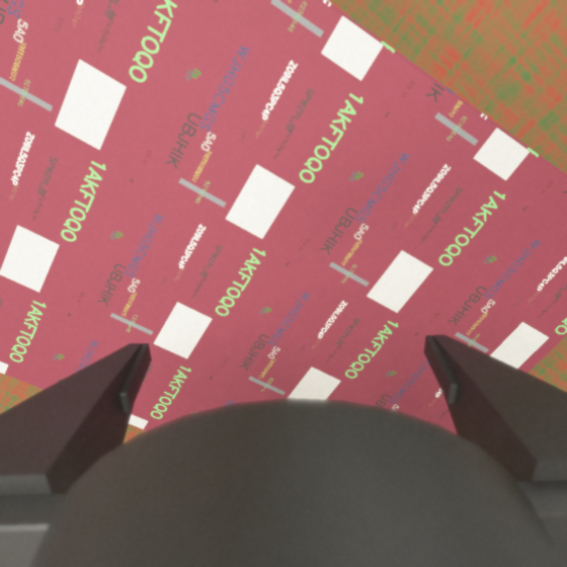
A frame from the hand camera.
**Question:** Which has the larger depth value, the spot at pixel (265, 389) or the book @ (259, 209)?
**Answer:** the spot at pixel (265, 389)

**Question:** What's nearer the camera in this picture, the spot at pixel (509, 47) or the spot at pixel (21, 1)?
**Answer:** the spot at pixel (21, 1)

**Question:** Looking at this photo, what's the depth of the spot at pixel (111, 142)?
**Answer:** 14.5 centimeters

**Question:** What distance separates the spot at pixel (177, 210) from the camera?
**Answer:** 15.5 centimeters

